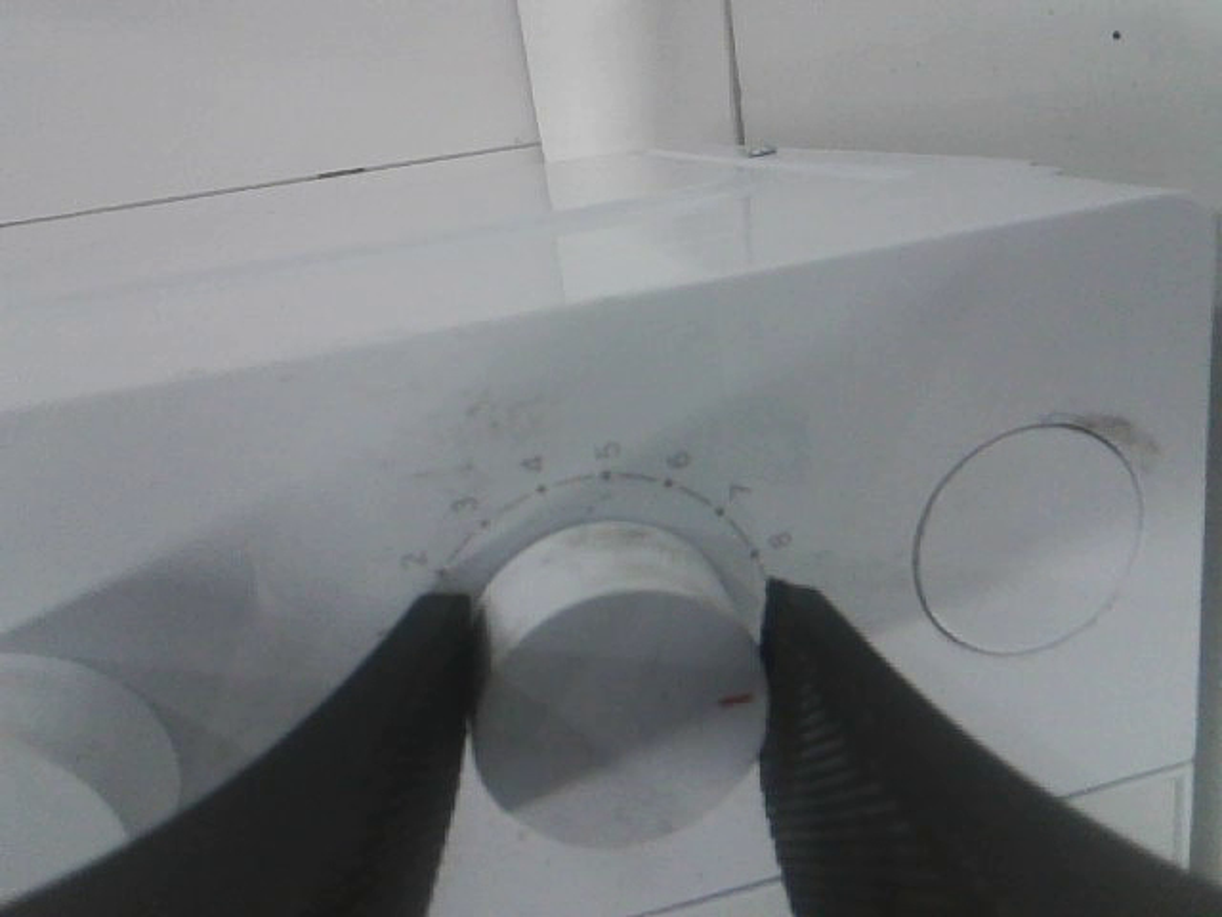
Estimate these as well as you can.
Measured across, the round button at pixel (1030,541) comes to 36 millimetres.
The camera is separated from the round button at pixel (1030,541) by 138 millimetres.
